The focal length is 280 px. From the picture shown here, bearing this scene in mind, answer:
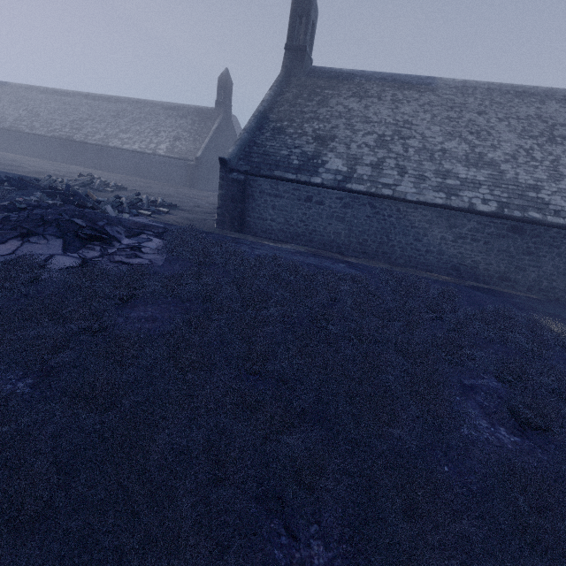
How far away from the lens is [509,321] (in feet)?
22.8

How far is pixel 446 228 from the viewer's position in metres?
11.7

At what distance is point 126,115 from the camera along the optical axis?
115 feet

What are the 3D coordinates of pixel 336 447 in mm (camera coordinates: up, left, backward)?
(-1841, -597, -3158)

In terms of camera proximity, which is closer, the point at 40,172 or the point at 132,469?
the point at 132,469

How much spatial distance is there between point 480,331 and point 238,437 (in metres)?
6.57

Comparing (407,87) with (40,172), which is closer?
(407,87)

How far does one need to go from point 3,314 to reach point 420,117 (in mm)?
16917

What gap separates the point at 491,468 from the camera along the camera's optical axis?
11.7ft

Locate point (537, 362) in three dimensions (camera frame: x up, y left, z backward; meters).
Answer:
(-1.55, -4.99, -5.55)

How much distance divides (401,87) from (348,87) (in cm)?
277

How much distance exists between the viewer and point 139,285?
20.5 ft

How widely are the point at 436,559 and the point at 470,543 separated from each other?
440 mm

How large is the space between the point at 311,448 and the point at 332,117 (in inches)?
606

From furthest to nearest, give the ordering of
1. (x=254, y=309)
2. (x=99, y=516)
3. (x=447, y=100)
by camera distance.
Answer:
(x=447, y=100)
(x=254, y=309)
(x=99, y=516)

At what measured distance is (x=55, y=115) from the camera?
36.3 m

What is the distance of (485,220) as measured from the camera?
37.0 feet

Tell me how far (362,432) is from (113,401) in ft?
9.31

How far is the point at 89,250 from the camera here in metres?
8.05

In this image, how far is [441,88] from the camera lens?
15.0 metres

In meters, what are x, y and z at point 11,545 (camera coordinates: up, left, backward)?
(-1.75, 1.82, -1.89)

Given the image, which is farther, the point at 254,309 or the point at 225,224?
the point at 225,224

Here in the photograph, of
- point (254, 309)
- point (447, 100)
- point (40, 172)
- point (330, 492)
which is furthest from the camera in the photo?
point (40, 172)
